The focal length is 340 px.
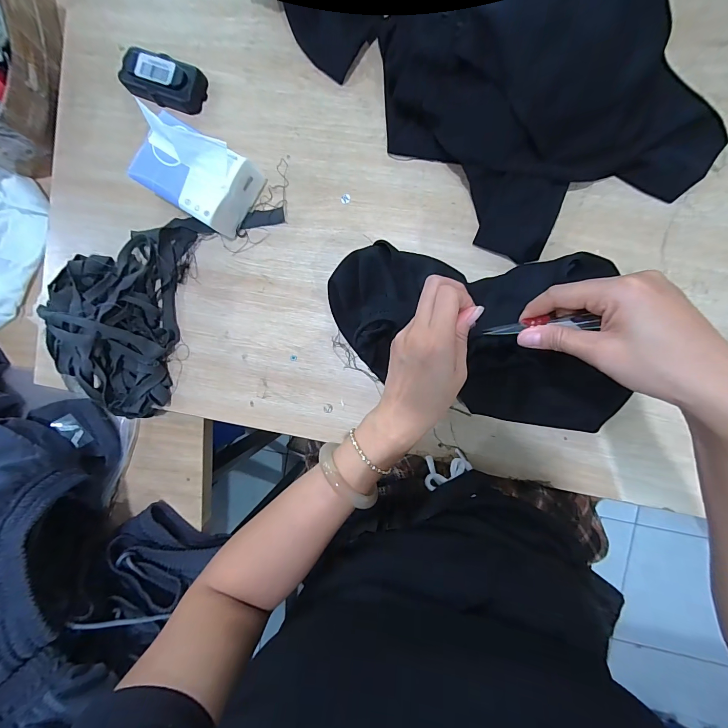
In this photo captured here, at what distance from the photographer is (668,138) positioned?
343 mm

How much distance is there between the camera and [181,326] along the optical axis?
1.469 feet

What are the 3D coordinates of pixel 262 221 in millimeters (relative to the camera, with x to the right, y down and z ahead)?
(-127, -180, 425)

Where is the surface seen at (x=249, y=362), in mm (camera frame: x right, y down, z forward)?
(-148, -2, 438)

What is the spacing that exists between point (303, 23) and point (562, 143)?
328 millimetres

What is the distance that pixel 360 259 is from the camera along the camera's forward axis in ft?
1.188

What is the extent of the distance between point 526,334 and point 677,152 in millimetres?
282

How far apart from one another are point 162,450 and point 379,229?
44.0 centimetres

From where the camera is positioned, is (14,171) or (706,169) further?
(14,171)

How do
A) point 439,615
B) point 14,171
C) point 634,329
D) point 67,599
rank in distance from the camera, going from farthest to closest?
point 14,171
point 67,599
point 439,615
point 634,329

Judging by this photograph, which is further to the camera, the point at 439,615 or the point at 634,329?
the point at 439,615

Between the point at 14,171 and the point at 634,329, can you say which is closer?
the point at 634,329

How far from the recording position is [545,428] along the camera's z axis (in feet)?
1.302

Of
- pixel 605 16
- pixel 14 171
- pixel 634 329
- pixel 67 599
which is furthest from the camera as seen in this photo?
pixel 14 171

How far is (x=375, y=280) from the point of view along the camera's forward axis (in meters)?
0.368

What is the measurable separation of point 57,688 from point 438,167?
2.240 feet

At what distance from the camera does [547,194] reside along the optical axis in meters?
0.355

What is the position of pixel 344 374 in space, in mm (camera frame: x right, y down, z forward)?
(-24, 13, 420)

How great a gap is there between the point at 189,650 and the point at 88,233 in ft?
1.680

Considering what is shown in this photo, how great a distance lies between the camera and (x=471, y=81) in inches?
12.58

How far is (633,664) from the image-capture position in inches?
42.73

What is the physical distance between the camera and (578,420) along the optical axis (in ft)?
1.254

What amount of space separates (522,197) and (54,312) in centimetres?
54.3
